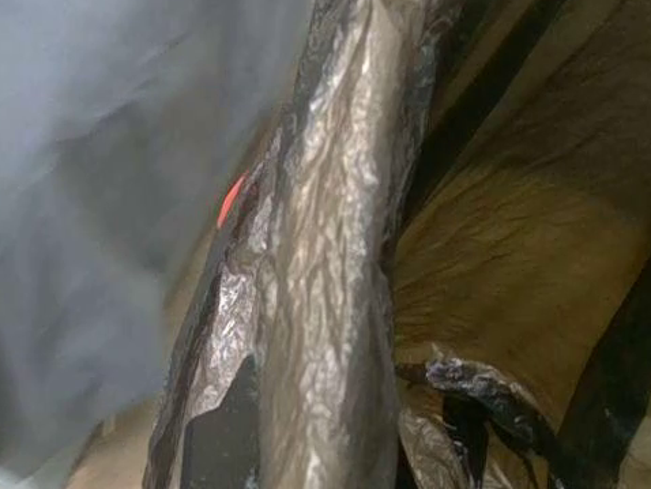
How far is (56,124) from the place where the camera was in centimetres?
40.8

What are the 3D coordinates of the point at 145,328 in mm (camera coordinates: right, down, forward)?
(-133, 47, 478)

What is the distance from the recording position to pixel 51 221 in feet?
1.34

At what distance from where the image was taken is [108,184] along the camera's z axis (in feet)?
1.51

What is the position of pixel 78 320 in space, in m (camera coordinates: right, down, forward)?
(-0.171, 0.039, 0.441)

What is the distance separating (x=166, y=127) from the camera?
1.745 feet

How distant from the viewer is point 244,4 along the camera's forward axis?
635 millimetres

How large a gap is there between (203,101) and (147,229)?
0.10 m

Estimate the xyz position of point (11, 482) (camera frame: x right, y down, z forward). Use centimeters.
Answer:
(-28.6, 16.3, 56.3)

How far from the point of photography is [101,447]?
621 millimetres

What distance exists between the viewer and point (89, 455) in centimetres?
61.7

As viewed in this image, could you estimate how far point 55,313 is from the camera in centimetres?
43.0

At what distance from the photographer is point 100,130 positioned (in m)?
0.44
